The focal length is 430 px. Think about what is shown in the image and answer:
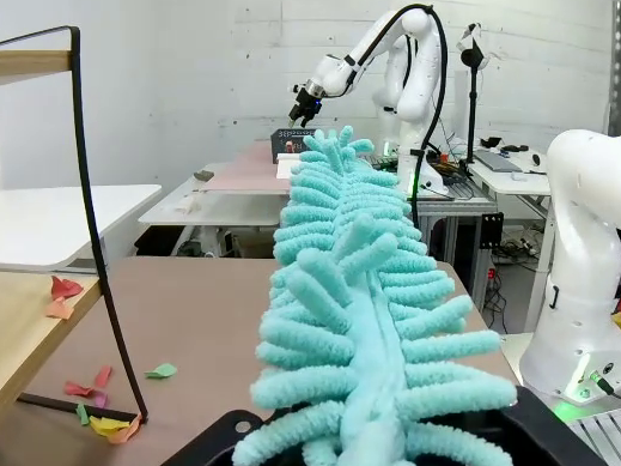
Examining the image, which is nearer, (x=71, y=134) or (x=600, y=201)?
(x=600, y=201)

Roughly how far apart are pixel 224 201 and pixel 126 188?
640 millimetres

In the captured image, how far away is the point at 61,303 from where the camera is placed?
0.919 feet

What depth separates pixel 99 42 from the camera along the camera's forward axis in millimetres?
2058

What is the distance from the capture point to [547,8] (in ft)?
8.776

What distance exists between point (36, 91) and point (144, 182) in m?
1.313

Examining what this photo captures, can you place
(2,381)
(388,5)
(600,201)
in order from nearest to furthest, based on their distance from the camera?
(2,381)
(600,201)
(388,5)

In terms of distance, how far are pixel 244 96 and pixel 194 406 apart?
2829 mm

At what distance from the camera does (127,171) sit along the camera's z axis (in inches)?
101.67

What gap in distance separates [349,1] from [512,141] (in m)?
1.609

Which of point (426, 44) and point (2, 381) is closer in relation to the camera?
point (2, 381)

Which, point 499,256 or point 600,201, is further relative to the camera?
point 499,256

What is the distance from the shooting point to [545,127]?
299.2 centimetres

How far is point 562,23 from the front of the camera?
8.901 ft

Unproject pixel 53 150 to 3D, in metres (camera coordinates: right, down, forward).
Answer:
(-1.204, -0.387, 1.749)

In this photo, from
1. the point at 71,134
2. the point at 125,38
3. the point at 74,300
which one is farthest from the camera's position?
the point at 125,38

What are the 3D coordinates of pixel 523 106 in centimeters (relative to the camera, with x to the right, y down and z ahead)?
(162.3, -99.0, 294.3)

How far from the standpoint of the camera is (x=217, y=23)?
2772mm

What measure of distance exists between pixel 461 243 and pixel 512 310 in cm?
63.9

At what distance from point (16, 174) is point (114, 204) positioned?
783mm

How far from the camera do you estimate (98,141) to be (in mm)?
2195

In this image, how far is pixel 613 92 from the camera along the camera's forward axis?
2793mm

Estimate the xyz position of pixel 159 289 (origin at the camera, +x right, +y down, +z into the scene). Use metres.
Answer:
(-0.233, 0.085, 0.635)
